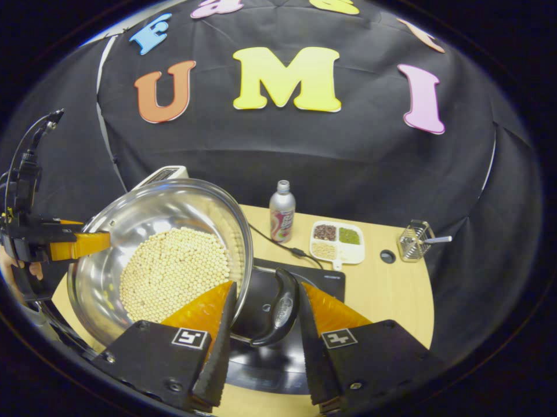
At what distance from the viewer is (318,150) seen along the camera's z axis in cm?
60.6

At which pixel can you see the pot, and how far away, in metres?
(163, 211), 0.236 metres

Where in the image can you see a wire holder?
[415,240]

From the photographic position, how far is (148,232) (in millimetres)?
232

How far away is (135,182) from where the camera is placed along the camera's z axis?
0.706 m

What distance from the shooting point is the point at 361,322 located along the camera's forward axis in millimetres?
80

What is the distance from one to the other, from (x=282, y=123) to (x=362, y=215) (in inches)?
20.09

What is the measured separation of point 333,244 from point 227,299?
0.443 meters

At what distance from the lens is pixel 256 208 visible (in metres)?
0.670

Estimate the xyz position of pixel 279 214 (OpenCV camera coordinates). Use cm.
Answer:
(0.2, 1.5, 46.1)

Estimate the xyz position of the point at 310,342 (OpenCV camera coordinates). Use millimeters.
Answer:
(18, 76, 70)

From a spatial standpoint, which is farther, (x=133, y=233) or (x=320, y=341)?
(x=133, y=233)

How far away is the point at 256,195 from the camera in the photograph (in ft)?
2.530

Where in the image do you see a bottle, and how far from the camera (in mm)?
(282, 211), 454 mm

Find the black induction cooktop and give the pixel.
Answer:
(270, 365)

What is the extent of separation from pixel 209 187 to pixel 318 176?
1.717 feet

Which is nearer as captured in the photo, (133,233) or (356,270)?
(133,233)

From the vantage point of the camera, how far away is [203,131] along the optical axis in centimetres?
61.8

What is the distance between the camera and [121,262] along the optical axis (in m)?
0.200

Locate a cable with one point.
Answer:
(293, 251)

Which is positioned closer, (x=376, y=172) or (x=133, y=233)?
(x=133, y=233)

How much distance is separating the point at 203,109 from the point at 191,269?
0.645 meters
